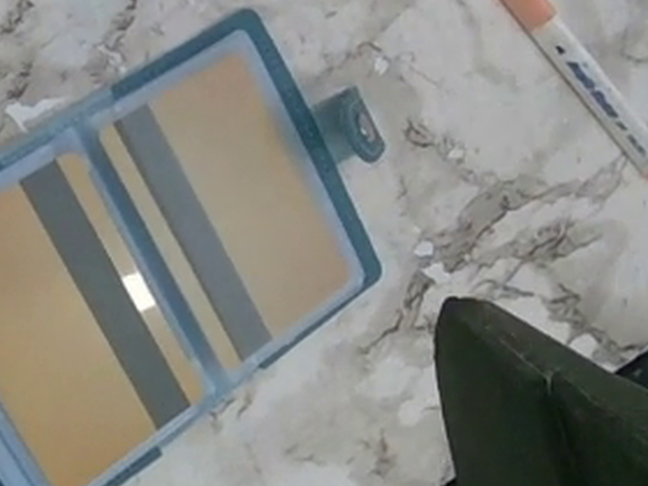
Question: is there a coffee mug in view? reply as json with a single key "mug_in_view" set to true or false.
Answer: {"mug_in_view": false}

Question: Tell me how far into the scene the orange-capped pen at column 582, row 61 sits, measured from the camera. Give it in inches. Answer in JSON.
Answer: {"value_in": 15.8}

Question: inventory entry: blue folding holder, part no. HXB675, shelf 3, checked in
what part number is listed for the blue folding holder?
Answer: the part number listed is HXB675.

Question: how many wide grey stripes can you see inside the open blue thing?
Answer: there are two wide grey stripes.

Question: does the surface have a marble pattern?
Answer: yes, it has a marble pattern.

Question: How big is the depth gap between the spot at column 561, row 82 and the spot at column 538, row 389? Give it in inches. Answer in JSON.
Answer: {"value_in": 11.6}

